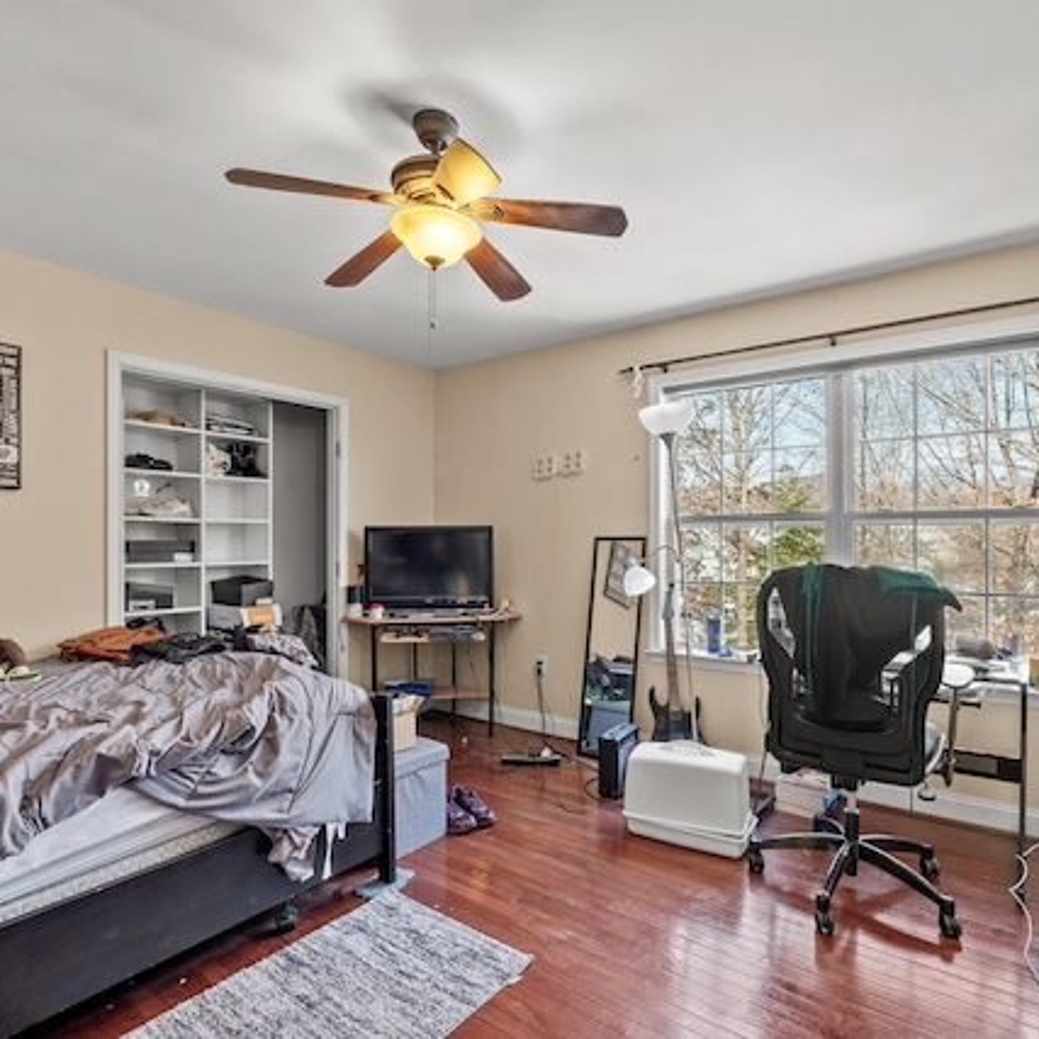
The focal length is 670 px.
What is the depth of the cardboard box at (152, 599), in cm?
375.0
